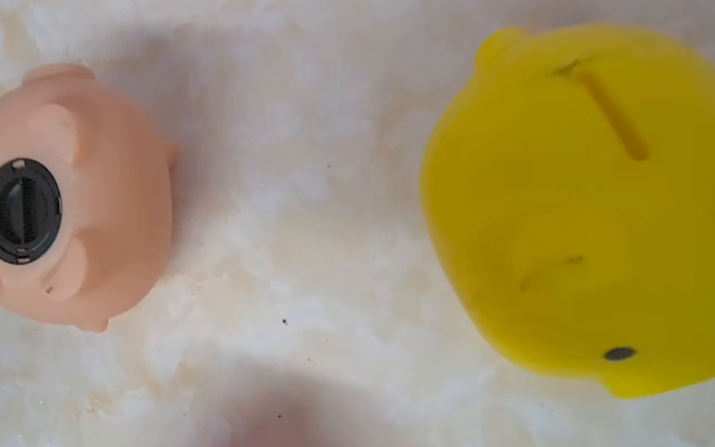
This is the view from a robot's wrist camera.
The spot at pixel x=417, y=60 — depth?
A) 144.9 centimetres
B) 68.1 centimetres
C) 308.2 centimetres
D) 32.0 centimetres
Answer: D
Looking at this photo, what's the depth of the spot at pixel x=33, y=163?
A) 10.6 centimetres
B) 22.0 centimetres
Answer: B
Does the spot at pixel x=54, y=127 lie beyond 10 centimetres of the camera?
A) No
B) Yes
Answer: B
